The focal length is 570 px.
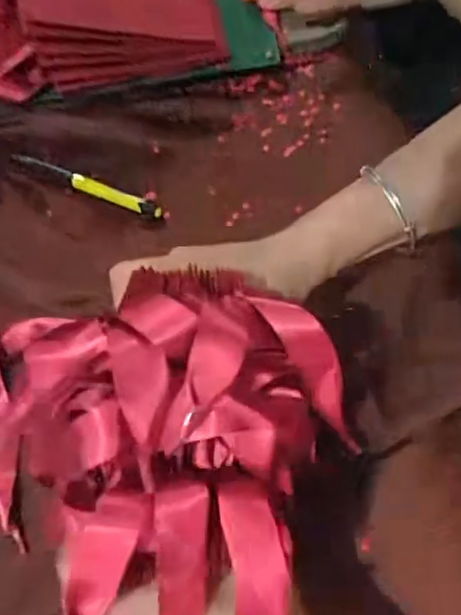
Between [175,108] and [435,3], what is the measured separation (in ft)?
0.791

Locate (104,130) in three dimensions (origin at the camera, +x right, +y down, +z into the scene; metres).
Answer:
(-0.093, -0.139, 0.503)

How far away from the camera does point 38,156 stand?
19.60 inches

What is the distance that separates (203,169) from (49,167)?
0.122m

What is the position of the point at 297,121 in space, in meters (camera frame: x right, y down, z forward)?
(0.062, -0.149, 0.481)

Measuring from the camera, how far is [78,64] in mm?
485

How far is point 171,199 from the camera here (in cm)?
46.9

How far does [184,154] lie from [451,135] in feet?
0.721

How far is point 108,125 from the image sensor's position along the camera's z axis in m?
0.504

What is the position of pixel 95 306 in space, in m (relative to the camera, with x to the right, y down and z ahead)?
(-0.090, 0.003, 0.435)

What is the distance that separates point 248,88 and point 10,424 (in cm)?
32.5

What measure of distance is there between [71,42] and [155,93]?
0.066 m

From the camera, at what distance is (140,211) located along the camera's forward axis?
46.6cm

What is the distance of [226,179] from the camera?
46.2 cm

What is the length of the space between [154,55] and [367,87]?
0.179 m

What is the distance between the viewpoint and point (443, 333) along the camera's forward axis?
1.224 feet

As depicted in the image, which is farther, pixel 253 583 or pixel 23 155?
pixel 23 155

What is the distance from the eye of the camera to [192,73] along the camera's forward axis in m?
0.495

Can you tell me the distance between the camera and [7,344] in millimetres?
449

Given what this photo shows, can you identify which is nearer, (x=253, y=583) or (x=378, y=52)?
(x=253, y=583)
